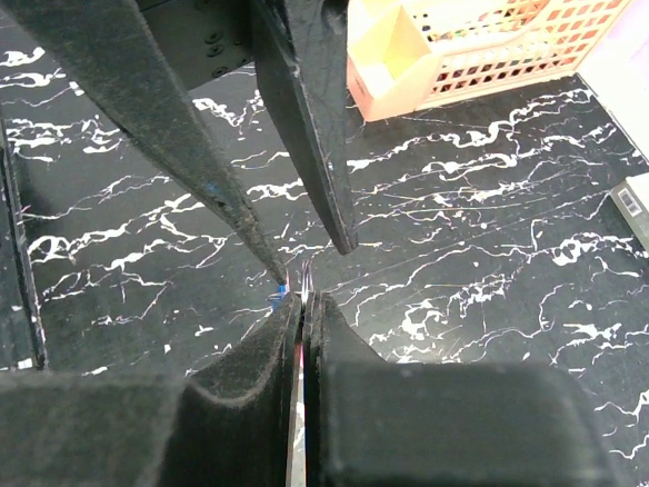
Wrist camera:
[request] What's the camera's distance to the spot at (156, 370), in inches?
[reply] roughly 15.0in
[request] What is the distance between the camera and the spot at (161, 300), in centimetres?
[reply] roughly 40.7cm
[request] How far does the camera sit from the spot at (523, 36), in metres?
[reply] roughly 0.486m
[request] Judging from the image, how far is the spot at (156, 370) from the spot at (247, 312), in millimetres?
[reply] roughly 93mm
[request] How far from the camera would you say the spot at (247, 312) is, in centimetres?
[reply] roughly 41.0cm
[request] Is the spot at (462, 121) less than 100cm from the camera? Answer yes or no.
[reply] yes
